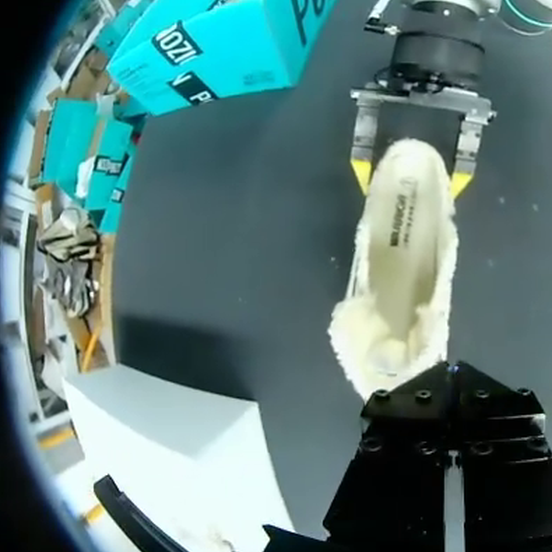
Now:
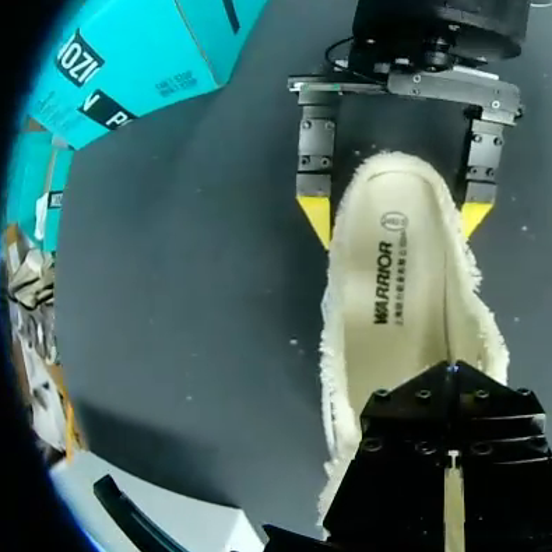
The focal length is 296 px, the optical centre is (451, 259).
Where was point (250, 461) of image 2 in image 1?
[275, 358]
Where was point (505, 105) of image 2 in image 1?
[480, 112]
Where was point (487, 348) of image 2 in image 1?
[450, 247]
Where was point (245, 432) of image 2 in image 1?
[277, 331]
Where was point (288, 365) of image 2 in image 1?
[323, 279]
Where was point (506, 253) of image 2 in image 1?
[488, 217]
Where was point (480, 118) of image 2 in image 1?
[464, 119]
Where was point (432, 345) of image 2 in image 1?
[425, 265]
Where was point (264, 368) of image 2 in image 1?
[304, 279]
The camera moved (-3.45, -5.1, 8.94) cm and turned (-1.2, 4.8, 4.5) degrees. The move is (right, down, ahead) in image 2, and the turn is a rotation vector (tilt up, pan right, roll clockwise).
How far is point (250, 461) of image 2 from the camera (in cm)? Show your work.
Same point in image 1: (275, 358)
Lens distortion: too large to triangulate
Depth ~ 15.5 cm
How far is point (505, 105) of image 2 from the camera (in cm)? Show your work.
Same point in image 1: (480, 112)
Lens distortion: too large to triangulate
Depth ~ 15.1 cm
